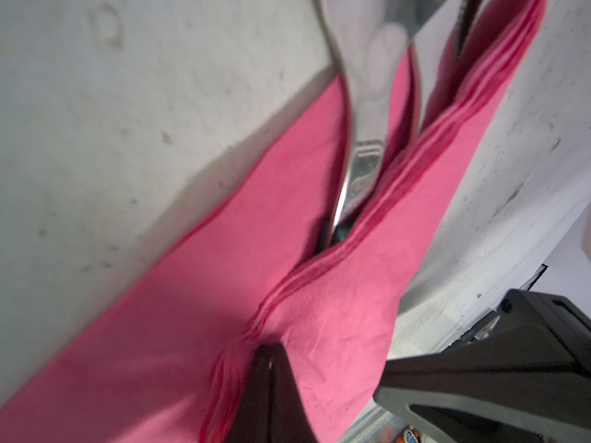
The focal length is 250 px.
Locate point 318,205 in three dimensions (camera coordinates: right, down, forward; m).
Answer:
(0.006, -0.004, 0.067)

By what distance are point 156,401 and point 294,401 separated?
0.041 meters

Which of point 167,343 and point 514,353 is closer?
point 167,343

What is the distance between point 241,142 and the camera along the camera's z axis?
0.051 meters

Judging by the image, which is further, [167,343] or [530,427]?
[530,427]

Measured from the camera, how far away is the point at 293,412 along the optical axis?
0.211 feet

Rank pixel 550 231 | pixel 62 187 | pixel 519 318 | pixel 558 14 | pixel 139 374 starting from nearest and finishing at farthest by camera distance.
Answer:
pixel 62 187 → pixel 139 374 → pixel 558 14 → pixel 519 318 → pixel 550 231

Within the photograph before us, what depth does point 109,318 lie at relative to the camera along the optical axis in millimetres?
51

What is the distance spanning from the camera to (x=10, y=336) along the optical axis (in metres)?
0.043

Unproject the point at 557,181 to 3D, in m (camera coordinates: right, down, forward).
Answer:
(0.224, -0.033, 0.237)

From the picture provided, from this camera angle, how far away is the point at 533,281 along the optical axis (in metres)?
0.579

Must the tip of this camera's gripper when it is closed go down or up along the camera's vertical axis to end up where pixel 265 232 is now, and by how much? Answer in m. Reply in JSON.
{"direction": "up", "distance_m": 0.047}

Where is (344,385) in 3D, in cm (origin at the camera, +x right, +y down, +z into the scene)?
(2.0, 6.5, 10.9)

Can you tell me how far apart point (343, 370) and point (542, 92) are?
0.148 meters

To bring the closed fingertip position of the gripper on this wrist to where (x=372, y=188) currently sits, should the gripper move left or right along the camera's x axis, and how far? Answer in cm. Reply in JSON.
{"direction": "right", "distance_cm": 3.1}

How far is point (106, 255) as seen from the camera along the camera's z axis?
4.6cm

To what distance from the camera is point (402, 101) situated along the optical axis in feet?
0.217

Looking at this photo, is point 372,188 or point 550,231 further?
point 550,231

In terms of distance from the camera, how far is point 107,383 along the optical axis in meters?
0.058

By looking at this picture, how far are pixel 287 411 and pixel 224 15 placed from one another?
0.081 m

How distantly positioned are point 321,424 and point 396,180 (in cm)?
11.0

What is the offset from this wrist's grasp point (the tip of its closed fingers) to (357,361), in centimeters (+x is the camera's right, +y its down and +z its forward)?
(3.4, 0.3, 1.0)

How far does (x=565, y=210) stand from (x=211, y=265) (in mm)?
447

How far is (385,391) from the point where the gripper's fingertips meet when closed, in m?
0.066

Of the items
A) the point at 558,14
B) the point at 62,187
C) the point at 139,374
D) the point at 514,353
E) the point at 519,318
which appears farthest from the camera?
the point at 519,318

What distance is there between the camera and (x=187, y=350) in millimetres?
68
